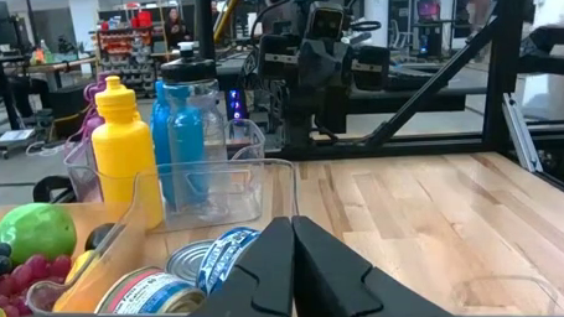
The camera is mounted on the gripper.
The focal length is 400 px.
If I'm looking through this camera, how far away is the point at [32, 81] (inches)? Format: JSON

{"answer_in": 172.1}

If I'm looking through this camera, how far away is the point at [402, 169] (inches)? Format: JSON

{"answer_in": 27.6}

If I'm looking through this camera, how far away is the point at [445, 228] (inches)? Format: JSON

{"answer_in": 19.6}

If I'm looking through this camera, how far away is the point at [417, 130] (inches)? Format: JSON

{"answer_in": 34.2}

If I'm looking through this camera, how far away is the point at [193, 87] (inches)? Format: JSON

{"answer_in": 18.8}

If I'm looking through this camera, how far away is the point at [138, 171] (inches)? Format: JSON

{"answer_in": 18.9}

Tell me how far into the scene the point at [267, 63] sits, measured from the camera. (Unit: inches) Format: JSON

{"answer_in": 22.5}

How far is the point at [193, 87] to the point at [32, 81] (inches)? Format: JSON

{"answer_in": 190.0}

